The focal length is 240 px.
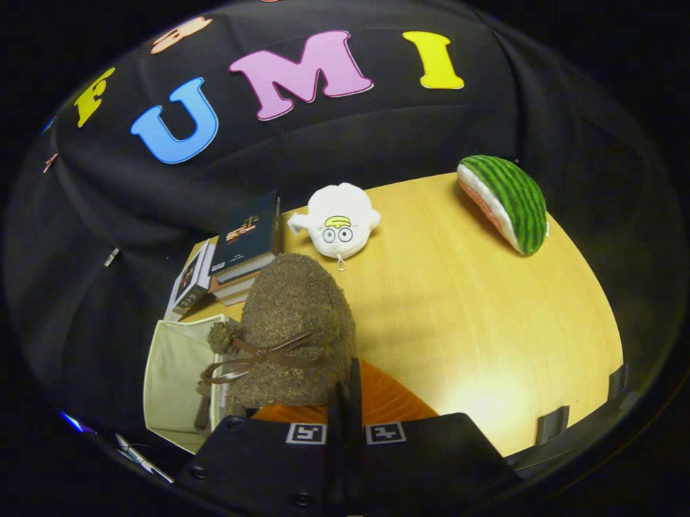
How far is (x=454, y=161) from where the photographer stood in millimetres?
732

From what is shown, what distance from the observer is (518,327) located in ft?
0.97

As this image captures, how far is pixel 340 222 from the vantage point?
47.3cm

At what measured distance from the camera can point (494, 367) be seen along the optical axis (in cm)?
26.8

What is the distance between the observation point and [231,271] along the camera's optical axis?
0.45 metres

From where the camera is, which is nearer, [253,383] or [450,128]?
[253,383]

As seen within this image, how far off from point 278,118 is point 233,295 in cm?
58.5

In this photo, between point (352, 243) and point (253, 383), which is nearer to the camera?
point (253, 383)

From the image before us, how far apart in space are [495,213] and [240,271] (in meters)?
0.52

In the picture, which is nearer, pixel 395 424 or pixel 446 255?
pixel 395 424

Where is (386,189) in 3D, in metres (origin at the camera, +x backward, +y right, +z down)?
(-0.681, 0.124, -0.242)

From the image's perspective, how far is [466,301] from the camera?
0.36m

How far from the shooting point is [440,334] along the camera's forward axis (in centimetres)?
34.0

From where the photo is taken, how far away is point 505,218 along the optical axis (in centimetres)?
35.1

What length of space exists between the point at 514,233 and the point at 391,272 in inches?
10.21

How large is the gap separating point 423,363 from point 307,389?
28.3 centimetres

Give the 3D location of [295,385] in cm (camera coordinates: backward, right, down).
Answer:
(-9.9, -2.5, 7.2)
